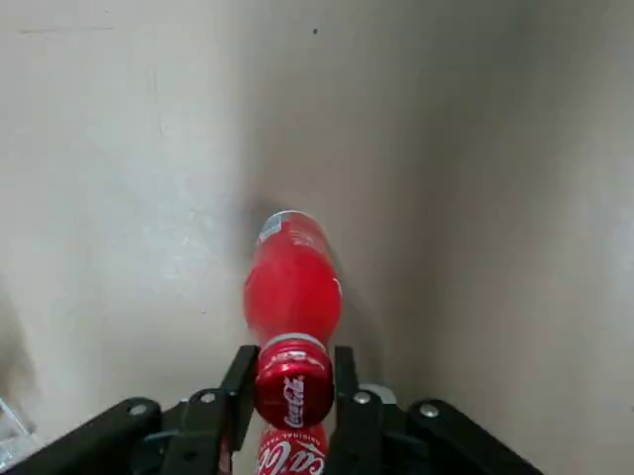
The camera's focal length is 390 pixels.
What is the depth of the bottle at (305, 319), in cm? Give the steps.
Physical size ~ 4.5 cm
Opposite edges: (247, 319), (338, 319)
Apparent size = 338 - 247 = 91 px
Distance = focal length * physical size / apparent size = 390 * 4.5 / 91 = 19.3 cm
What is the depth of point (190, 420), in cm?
9.8
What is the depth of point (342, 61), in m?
0.267
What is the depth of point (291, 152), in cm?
28.4
